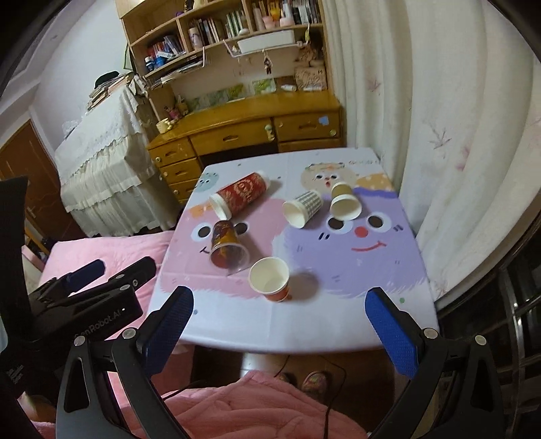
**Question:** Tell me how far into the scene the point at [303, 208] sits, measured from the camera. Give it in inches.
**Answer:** 19.4in

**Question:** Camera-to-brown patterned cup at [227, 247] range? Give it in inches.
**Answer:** 18.4in

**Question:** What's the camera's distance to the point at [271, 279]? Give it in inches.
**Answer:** 16.3in

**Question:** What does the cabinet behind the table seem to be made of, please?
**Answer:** It seems to be made of wood.

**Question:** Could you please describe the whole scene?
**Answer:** Several cups are spread over a table with a colourful printed surface, and black gripper parts frame the view. Behind the table is a wooden cabinet with drawers and cluttered shelves. Pale curtains hang on the right, and pink fabric lies in the foreground.

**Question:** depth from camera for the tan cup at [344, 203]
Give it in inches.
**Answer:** 19.8in

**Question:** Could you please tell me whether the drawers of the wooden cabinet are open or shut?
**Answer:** The drawers appear to be shut.

